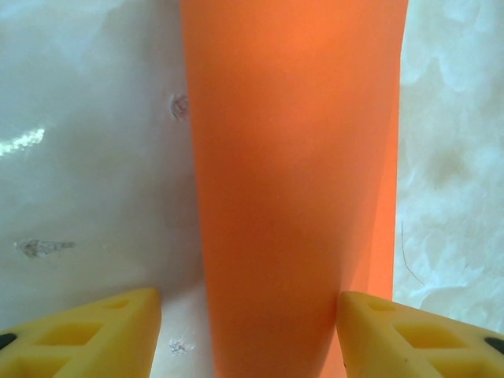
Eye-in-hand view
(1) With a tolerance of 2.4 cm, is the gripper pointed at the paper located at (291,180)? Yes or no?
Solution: No
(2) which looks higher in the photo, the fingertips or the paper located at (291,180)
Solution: The paper located at (291,180)
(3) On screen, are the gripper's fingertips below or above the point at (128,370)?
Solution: Above
